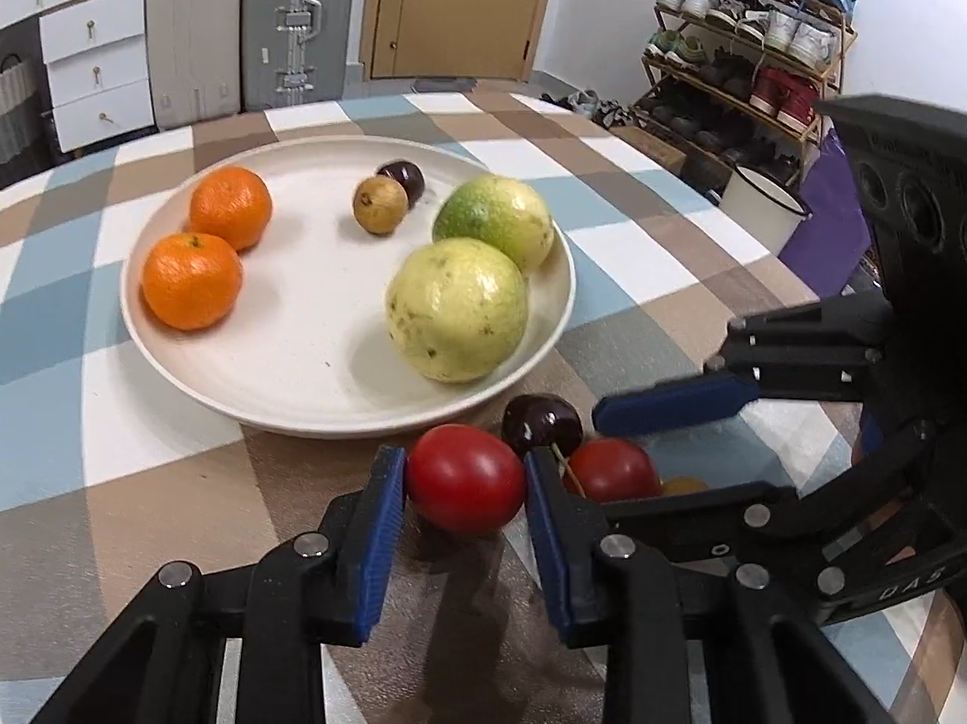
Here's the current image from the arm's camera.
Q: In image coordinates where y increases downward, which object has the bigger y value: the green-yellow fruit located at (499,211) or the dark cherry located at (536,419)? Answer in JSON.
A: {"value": "the dark cherry"}
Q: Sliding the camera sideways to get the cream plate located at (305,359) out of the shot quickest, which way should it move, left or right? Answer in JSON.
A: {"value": "right"}
